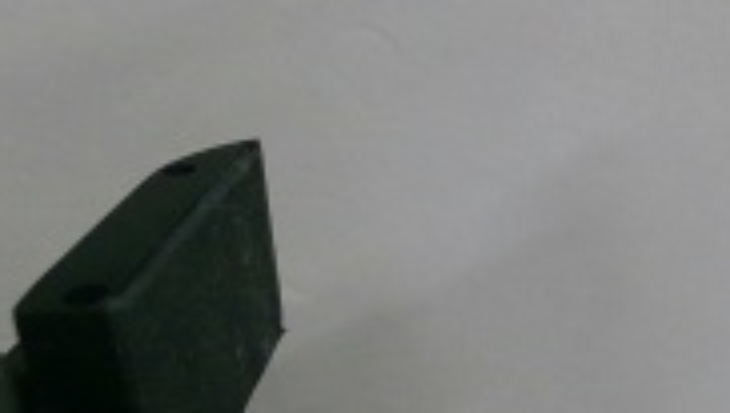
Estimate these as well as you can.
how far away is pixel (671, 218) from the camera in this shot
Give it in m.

Estimated at 0.161 m.

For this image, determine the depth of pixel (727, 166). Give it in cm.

It's roughly 17.0 cm from the lens.

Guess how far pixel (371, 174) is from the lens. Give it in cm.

15.3 cm, roughly.

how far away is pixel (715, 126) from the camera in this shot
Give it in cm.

It's about 17.4 cm away.

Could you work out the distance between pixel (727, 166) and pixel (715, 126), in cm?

Looks like 1.0 cm.

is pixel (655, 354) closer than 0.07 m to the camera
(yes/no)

No.

